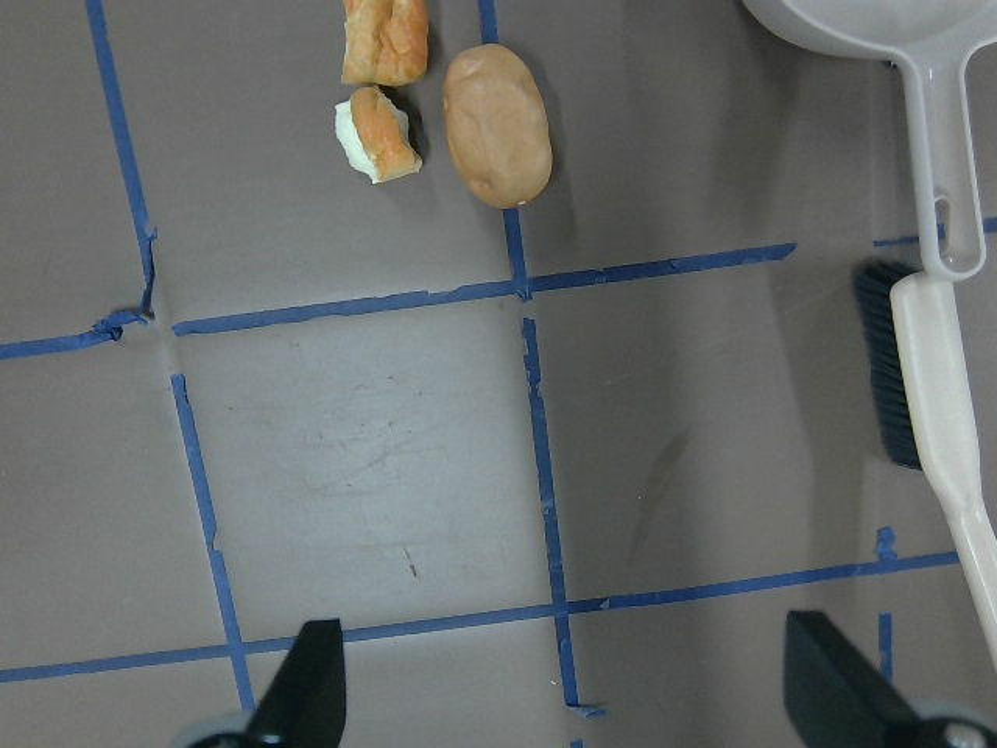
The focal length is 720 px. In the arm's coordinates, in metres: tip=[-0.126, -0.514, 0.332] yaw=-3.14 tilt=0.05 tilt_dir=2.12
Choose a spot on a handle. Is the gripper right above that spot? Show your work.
Handle: at (946, 194)
Spot straight below the gripper: (511, 384)
Offset right in the image ≈ 0.242 m
Offset up in the image ≈ 0.115 m
Image right, in the arm's axes = (cos(yaw), sin(yaw)) = (cos(-3.14), sin(-3.14)) = (-1.000, -0.002)
Image up, in the arm's axes = (-sin(yaw), cos(yaw)) = (0.002, -1.000)
Move = offset right · image right + offset up · image up = 0.242 · (-1.000, -0.002) + 0.115 · (0.002, -1.000) = (-0.242, -0.115) m
Target = tip + move = (-0.126, -0.514) + (-0.242, -0.115) = (-0.368, -0.629) m
Length of the move = √((-0.242)² + (-0.115)²) = 0.268 m
Lined up (within 0.02 m)? 0.268 ≥ 0.02, so no
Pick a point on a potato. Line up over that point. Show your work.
Potato: at (493, 105)
Spot straight below the gripper: (511, 384)
Offset right in the image ≈ -0.009 m
Offset up in the image ≈ 0.169 m
Image right, in the arm's axes = (cos(yaw), sin(yaw)) = (cos(-3.14), sin(-3.14)) = (-1.000, -0.002)
Image up, in the arm's axes = (-sin(yaw), cos(yaw)) = (0.002, -1.000)
Move = offset right · image right + offset up · image up = -0.009 · (-1.000, -0.002) + 0.169 · (0.002, -1.000) = (0.009, -0.169) m
Target = tip + move = (-0.126, -0.514) + (0.009, -0.169) = (-0.117, -0.683) m
Length of the move = √(0.009² + (-0.169)²) = 0.169 m
Already lined up (within 0.02 m)? 0.169 ≥ 0.02, so no
